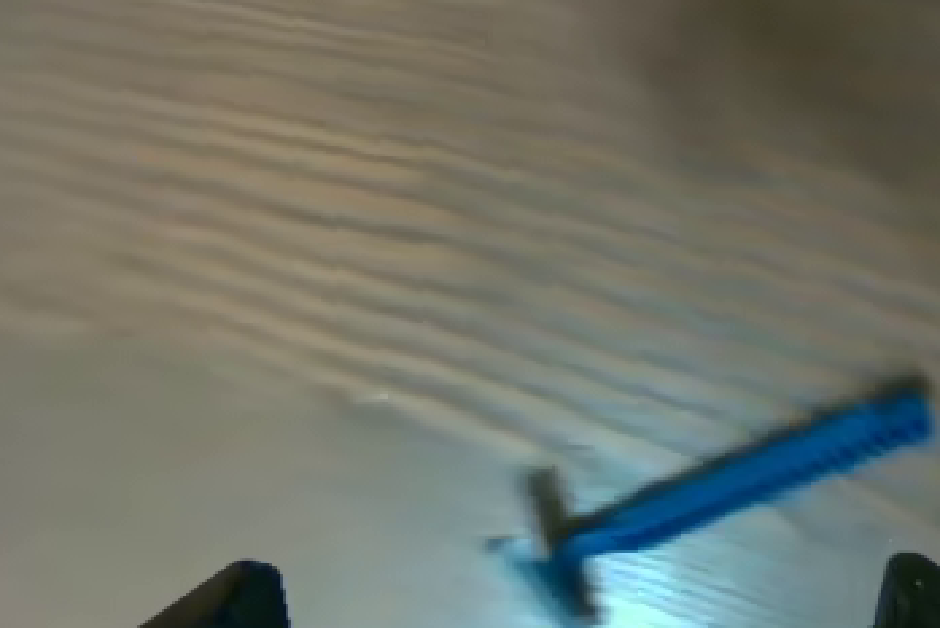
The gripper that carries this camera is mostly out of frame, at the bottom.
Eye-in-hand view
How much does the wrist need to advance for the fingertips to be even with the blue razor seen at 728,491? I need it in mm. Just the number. 114
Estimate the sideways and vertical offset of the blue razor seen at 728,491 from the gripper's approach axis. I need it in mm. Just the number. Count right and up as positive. (45, -77)
